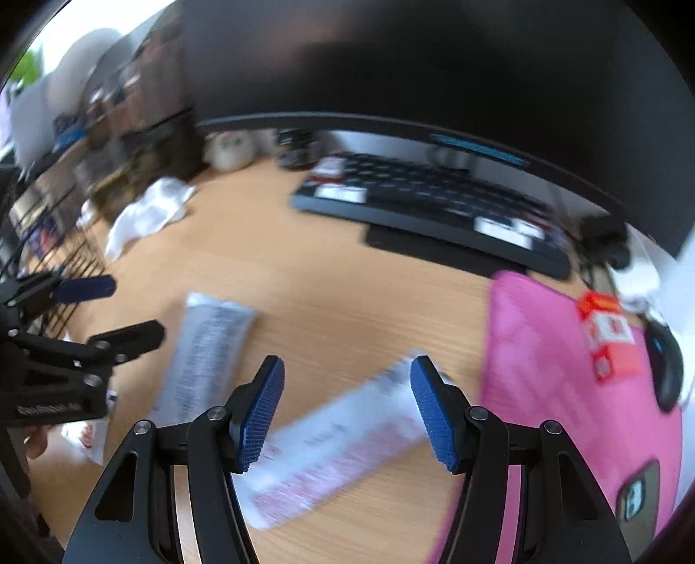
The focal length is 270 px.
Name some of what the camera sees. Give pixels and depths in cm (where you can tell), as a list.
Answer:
- pink-printed white packet (329, 451): 12.6 cm
- pink mat (560, 390): 14.2 cm
- mouse (667, 369)
- red-and-white box (608, 334)

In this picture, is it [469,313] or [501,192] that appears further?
[501,192]

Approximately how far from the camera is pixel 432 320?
0.190m

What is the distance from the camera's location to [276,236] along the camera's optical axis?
25.2 centimetres

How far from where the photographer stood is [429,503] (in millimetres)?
111

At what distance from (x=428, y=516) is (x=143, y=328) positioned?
0.628ft

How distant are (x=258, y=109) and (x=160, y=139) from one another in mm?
207

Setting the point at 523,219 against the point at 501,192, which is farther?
the point at 501,192

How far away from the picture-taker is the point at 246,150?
0.351 m

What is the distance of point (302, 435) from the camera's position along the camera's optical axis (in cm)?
13.0

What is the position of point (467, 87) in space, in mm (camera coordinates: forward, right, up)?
(129, 83, 141)

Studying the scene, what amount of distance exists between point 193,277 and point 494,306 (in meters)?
0.263

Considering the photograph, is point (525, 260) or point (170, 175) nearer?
point (525, 260)

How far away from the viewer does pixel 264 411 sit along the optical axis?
0.291ft

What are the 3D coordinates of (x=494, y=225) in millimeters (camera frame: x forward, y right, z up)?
(228, 146, 66)

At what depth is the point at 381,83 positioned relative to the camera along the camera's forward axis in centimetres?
14.9

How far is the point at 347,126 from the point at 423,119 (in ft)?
0.198

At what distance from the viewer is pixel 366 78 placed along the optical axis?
0.487 feet
